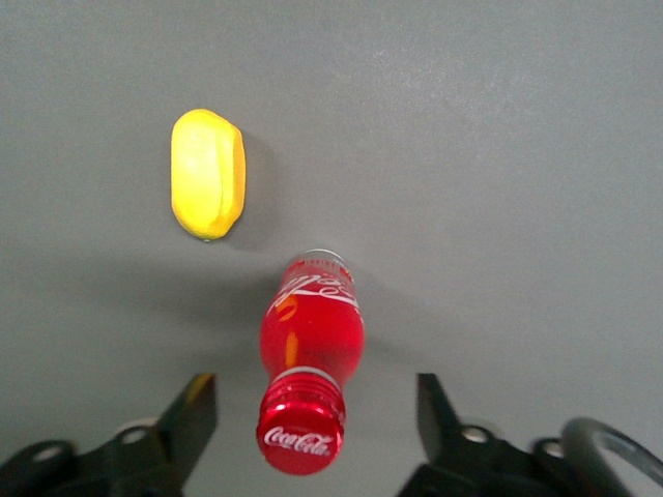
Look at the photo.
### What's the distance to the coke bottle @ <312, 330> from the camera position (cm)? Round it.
15

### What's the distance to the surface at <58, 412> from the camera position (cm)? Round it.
31

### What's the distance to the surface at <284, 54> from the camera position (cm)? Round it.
27

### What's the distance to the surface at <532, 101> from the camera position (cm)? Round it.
28

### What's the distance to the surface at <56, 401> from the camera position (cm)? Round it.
31

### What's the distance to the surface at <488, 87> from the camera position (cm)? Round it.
27

